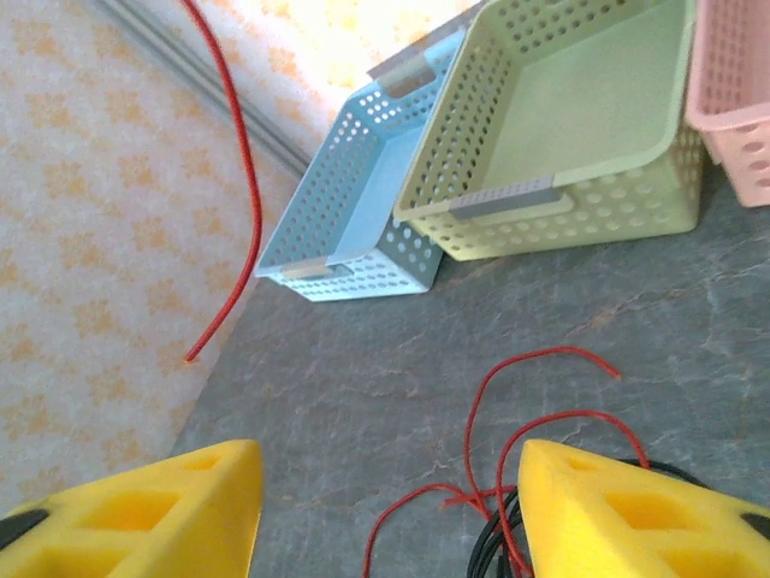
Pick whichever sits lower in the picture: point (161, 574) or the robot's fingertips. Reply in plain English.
In the picture, point (161, 574) appears lower than the robot's fingertips.
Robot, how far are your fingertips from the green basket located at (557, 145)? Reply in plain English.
roughly 39.5 cm
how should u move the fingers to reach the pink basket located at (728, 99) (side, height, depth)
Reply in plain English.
Move the gripper 20.2 cm right, 5.0 cm up and 23.0 cm forward.
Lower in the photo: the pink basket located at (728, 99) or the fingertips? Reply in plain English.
The fingertips are lower in the photo.
